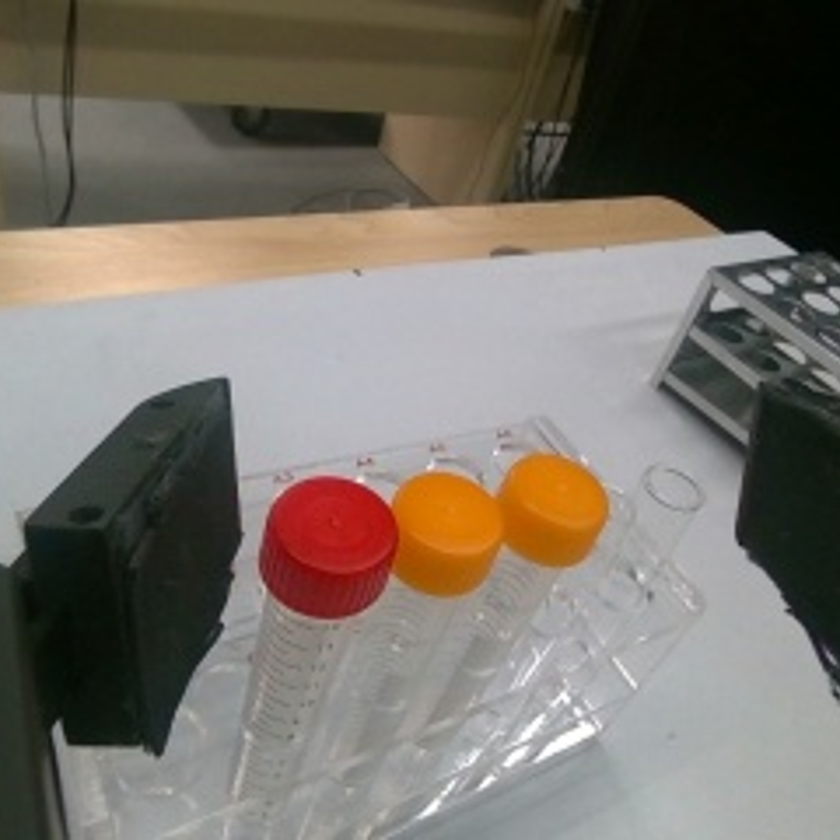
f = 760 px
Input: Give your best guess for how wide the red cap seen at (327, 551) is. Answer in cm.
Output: 2.0
